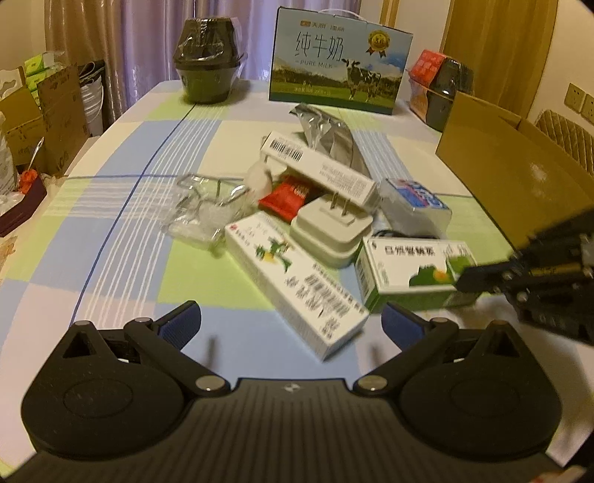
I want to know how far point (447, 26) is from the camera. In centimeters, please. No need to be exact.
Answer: Around 51 cm
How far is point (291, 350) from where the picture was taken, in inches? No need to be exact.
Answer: Around 7 in
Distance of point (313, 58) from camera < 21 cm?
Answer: No
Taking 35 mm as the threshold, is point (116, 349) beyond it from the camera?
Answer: Yes
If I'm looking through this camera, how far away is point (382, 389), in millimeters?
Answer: Around 59 mm
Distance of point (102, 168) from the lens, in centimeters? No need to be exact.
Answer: Around 31 cm
